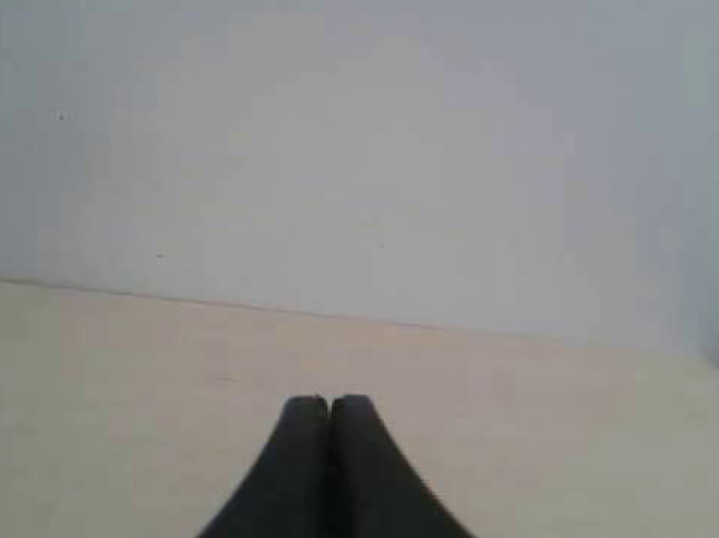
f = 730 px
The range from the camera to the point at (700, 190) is 69cm.
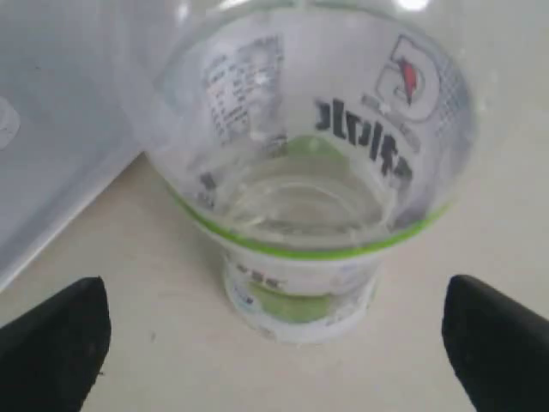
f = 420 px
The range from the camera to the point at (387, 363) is 21cm.
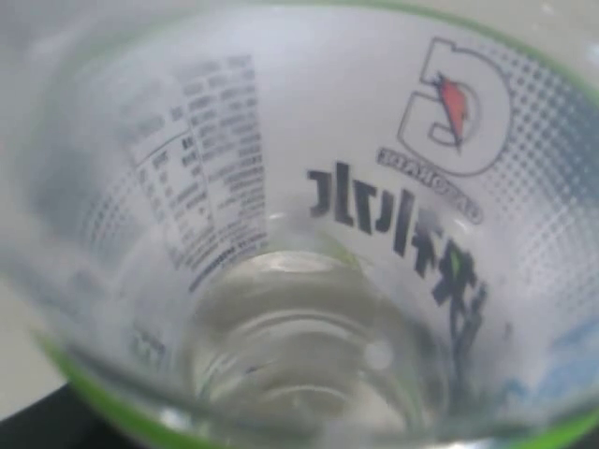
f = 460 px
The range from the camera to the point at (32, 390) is 17cm.
